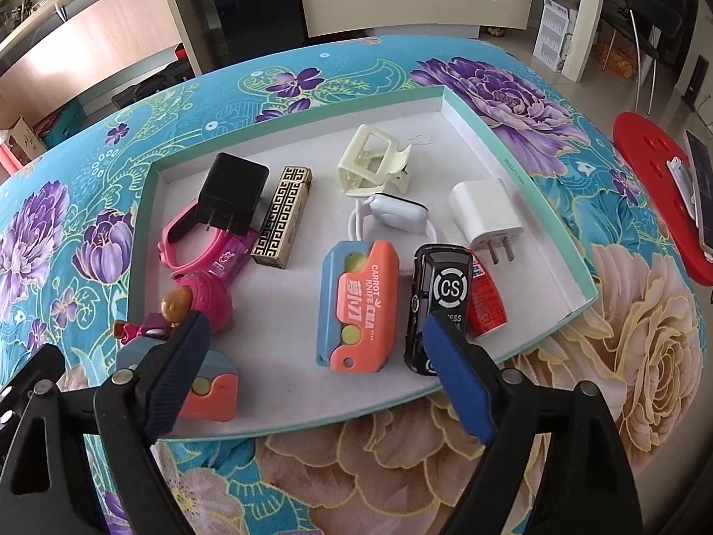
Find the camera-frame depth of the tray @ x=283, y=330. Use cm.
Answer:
17.8 centimetres
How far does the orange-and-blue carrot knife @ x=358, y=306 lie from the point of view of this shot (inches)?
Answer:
5.9 inches
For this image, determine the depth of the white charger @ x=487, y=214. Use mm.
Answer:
170 millimetres
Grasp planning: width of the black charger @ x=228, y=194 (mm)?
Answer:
38 millimetres
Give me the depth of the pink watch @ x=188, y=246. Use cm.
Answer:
22.3 centimetres
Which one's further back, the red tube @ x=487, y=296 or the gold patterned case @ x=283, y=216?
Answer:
the gold patterned case
